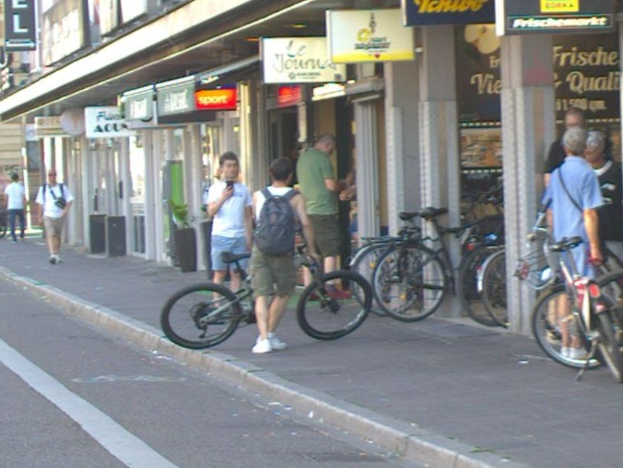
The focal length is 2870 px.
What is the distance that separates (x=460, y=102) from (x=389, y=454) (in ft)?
35.8

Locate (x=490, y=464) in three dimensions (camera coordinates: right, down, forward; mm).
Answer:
(907, 1154, 14500)

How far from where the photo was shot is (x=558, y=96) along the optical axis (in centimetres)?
2317

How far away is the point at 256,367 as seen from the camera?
22.8 meters

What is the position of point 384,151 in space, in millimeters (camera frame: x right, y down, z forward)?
(769, -862, 30118)

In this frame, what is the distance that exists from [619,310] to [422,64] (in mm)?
9032

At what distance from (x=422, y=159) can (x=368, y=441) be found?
37.4 ft

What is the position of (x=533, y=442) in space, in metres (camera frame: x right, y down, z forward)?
(1.19, 1.12, 15.47)

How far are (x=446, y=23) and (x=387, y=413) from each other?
588 centimetres

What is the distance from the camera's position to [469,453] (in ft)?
49.3

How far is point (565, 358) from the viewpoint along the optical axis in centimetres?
1914

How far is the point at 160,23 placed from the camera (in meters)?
41.8

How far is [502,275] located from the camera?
23.9 meters

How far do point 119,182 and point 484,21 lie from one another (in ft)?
121

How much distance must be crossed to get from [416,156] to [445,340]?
4119mm

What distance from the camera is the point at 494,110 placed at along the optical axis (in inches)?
1122

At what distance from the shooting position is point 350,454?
635 inches

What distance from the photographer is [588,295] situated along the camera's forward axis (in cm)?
1922
